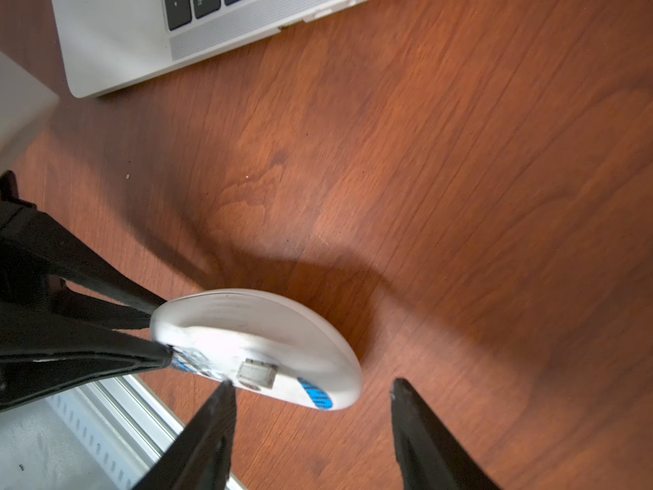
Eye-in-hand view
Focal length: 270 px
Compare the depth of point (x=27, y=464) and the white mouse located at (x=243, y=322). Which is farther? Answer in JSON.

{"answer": "point (x=27, y=464)"}

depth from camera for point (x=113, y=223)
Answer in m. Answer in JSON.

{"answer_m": 0.198}

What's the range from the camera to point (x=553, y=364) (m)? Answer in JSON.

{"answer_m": 0.115}

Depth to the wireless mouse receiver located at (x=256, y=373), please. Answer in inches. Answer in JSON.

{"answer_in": 4.7}

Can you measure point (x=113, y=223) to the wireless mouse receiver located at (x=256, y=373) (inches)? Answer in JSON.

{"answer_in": 6.4}

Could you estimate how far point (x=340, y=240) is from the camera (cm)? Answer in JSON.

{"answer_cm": 13.7}

